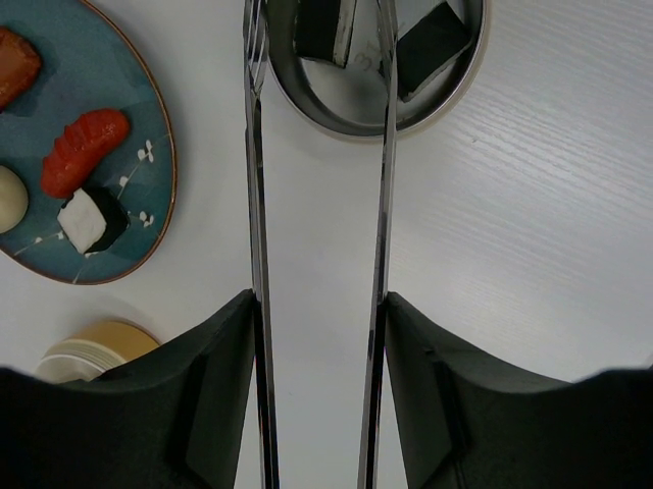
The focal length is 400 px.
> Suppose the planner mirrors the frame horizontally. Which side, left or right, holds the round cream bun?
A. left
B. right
B.
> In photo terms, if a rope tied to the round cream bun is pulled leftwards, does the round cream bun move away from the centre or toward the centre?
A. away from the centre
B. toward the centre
A.
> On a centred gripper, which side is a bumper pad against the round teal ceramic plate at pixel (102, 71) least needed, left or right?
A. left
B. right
B.
